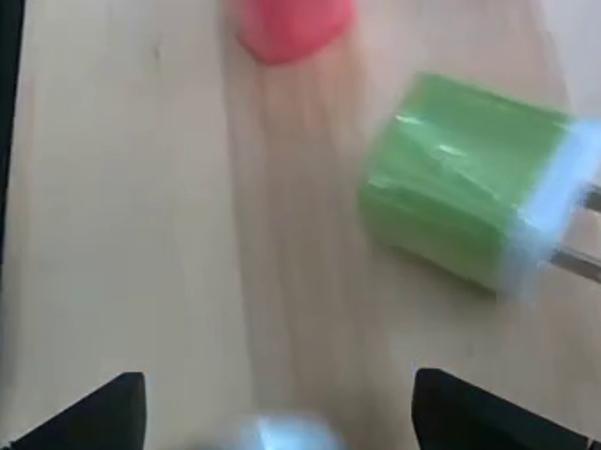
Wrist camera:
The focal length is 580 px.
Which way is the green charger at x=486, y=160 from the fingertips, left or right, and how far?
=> Just about 3.0 centimeters to the right.
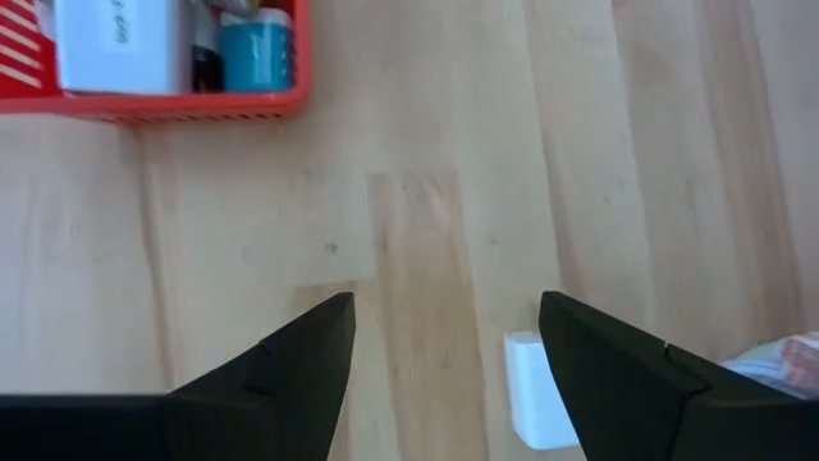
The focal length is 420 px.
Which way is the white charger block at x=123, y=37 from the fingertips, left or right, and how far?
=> Just about 10.2 centimeters to the left.
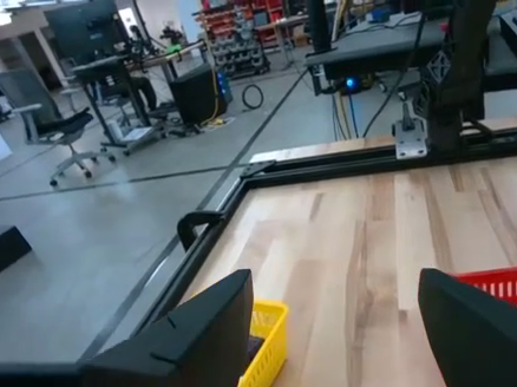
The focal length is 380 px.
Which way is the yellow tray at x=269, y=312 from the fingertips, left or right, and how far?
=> Just about 4.3 centimeters to the left.
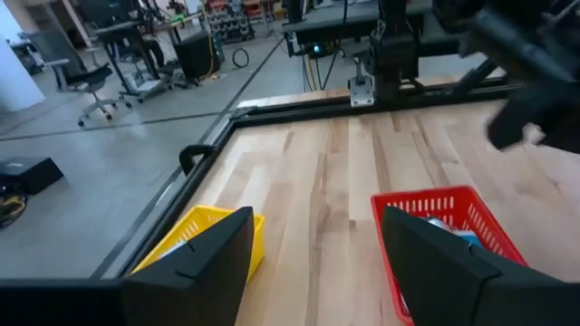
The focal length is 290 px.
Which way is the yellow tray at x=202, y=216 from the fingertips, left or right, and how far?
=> Just about 13.2 centimeters to the left.
